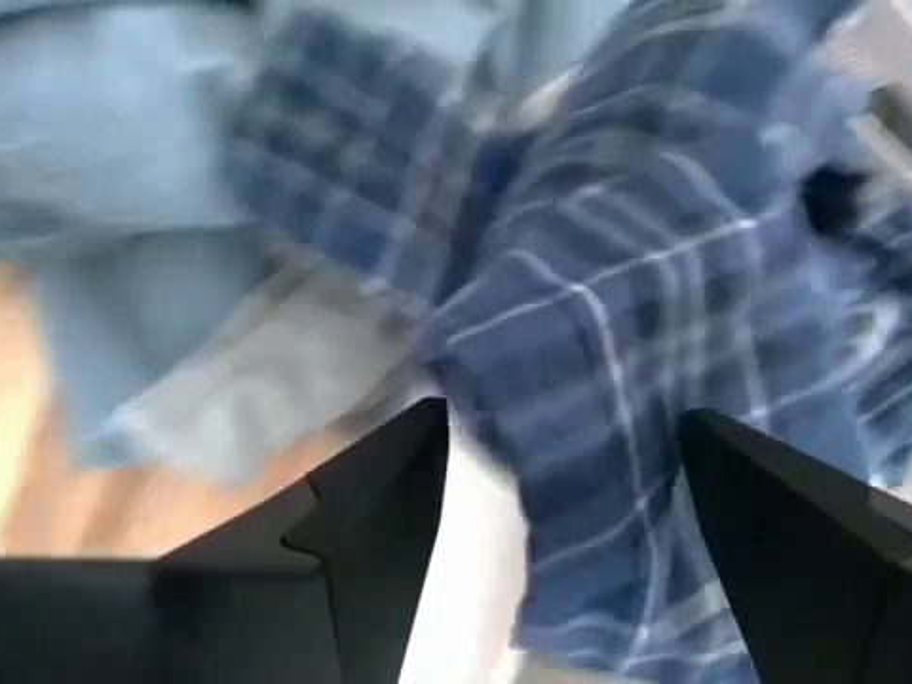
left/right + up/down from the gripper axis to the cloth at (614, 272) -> Right by 0.4 in / up by 1.2 in.
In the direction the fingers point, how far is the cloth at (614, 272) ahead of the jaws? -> 0.4 in.
